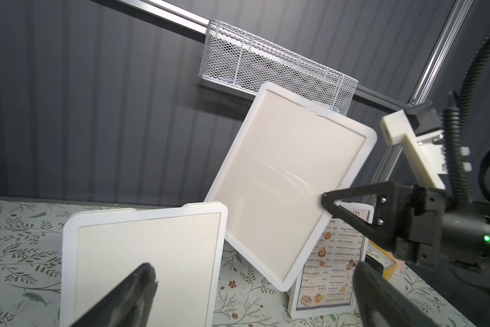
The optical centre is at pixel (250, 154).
- Hey, could you tell me where the curled menu sits relative to the gripper camera? Give me x, y, z in inches, with the axes defined as x right, y down, z forward.
= (6.9, 7.2, 16.4)
